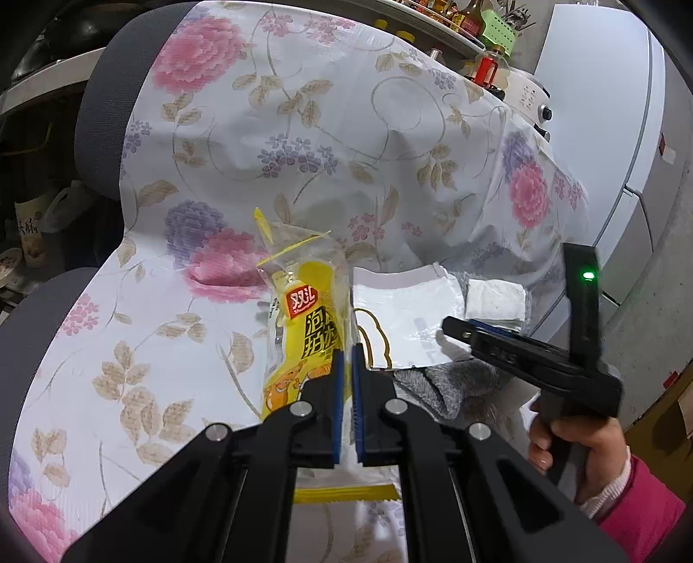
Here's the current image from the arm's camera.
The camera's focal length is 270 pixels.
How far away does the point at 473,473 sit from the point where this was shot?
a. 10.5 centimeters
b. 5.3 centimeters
b.
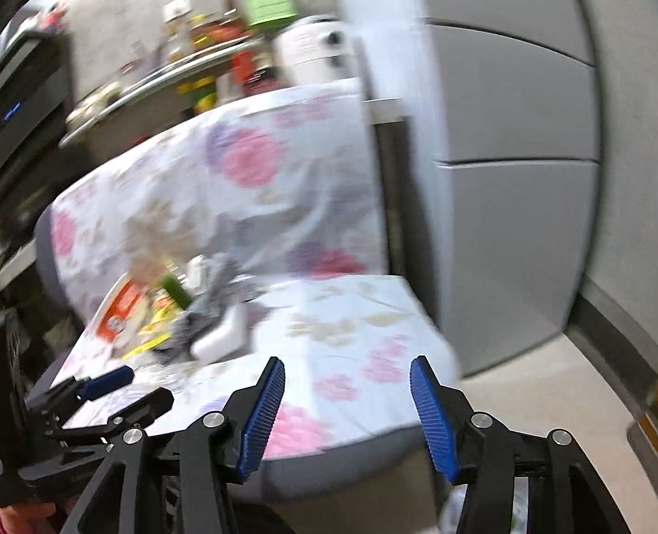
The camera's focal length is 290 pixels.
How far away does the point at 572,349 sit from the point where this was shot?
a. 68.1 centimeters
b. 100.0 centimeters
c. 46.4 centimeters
a.
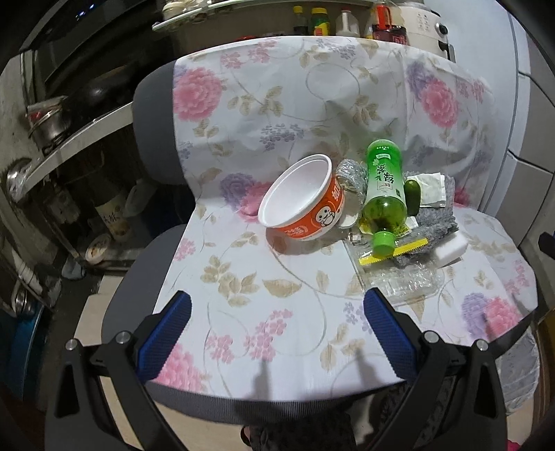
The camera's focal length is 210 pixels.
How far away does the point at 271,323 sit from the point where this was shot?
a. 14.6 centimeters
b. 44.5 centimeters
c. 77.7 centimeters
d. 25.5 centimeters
d.
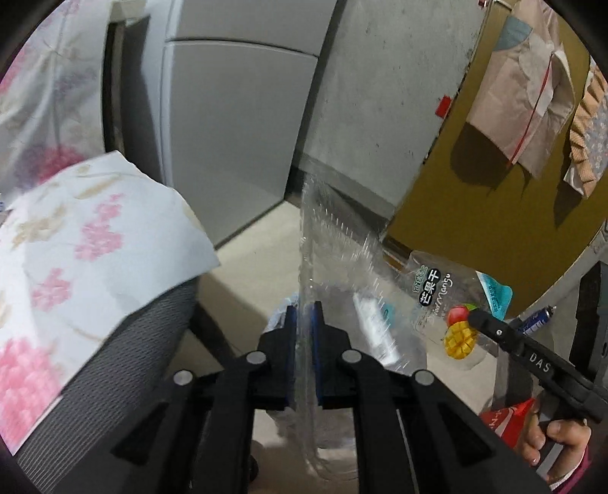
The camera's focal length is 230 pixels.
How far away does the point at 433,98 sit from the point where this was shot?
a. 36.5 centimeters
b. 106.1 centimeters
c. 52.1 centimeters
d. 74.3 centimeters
c.
